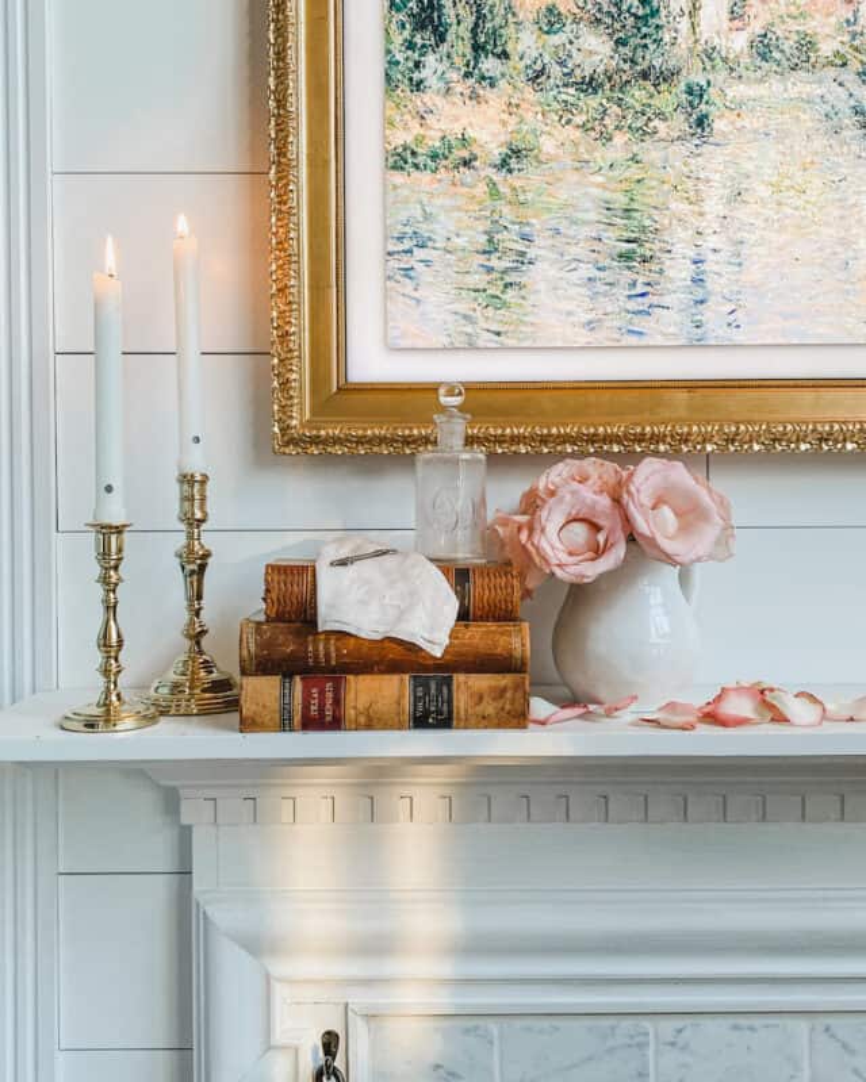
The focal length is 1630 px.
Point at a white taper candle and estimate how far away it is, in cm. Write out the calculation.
Position in the image: (107, 391)
Edges: (107, 237), (110, 521)
Apparent size = sqrt((110 - 107)^2 + (521 - 237)^2) = 284 px
Real size ≈ 22.7 cm
Distance from the camera = focal length * real size / apparent size = 1630 * 22.7 / 284 = 130.3 cm
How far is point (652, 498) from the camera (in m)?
1.332
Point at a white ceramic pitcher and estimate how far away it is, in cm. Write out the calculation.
Position in the image: (629, 633)
Edges: (573, 694), (692, 567)
Apparent size = sqrt((692 - 573)^2 + (694 - 567)^2) = 174 px
Real size ≈ 14.6 cm
Distance from the camera = focal length * real size / apparent size = 1630 * 14.6 / 174 = 136.8 cm
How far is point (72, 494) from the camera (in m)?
1.492
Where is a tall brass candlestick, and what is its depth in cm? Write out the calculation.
Position in the image: (194, 663)
Edges: (191, 474), (194, 714)
Apparent size = sqrt((194 - 191)^2 + (714 - 474)^2) = 240 px
Real size ≈ 20.6 cm
Distance from the camera = focal length * real size / apparent size = 1630 * 20.6 / 240 = 139.9 cm
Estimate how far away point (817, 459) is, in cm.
149.6
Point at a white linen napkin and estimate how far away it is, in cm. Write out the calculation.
Position in the image: (384, 595)
Edges: (315, 572), (455, 620)
Apparent size = sqrt((455 - 315)^2 + (620 - 572)^2) = 148 px
Real size ≈ 11.6 cm
Distance from the camera = focal length * real size / apparent size = 1630 * 11.6 / 148 = 127.8 cm
